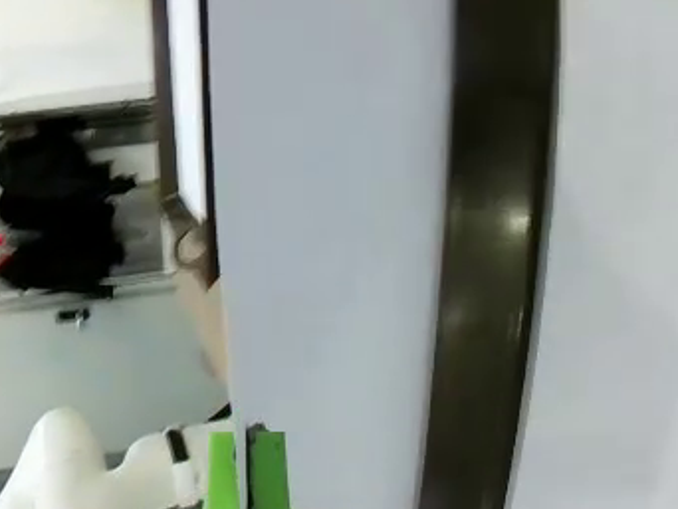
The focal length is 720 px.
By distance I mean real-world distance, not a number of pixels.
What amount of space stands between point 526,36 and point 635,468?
145 mm

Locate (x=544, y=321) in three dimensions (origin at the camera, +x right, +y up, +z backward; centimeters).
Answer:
(7.4, -2.4, -25.1)

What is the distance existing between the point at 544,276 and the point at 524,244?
1.4 centimetres

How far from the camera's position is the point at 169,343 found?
491.2 cm

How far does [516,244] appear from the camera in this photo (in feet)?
0.84

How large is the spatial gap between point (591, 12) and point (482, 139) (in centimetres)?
6.2

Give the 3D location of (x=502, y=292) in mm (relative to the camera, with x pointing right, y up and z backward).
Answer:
(62, -14, -266)

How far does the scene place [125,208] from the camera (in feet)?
14.44

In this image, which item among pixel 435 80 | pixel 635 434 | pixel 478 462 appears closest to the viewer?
pixel 635 434

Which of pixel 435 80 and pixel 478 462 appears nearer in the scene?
pixel 435 80

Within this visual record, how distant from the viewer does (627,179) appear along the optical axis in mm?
204

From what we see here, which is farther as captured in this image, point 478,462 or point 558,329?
point 478,462

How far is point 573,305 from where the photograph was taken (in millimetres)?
235

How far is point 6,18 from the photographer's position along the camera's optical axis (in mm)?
3647

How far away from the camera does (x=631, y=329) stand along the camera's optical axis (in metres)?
0.21

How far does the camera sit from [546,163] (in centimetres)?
23.9

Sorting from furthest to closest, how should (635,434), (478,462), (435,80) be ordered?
(478,462), (435,80), (635,434)

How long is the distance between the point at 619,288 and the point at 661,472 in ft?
0.19

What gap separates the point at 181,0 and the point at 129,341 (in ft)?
14.26

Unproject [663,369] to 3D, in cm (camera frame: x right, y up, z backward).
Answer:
(9.7, -3.3, -19.7)

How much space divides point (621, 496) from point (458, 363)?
0.09 metres

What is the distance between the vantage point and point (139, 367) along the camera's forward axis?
4.91 m
